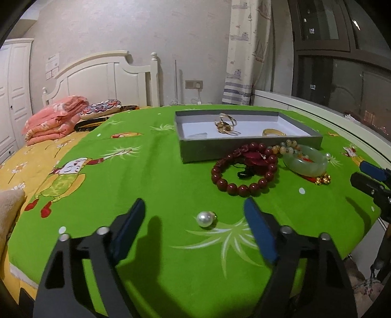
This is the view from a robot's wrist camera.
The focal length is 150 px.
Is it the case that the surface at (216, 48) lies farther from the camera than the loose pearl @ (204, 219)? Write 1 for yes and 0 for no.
1
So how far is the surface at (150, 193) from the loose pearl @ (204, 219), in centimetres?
6.8 cm.
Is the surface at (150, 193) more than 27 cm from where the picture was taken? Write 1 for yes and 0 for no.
0
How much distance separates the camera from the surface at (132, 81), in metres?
1.227 m.
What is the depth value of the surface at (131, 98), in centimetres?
131.7 cm.
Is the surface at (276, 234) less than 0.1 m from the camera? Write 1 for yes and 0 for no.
1
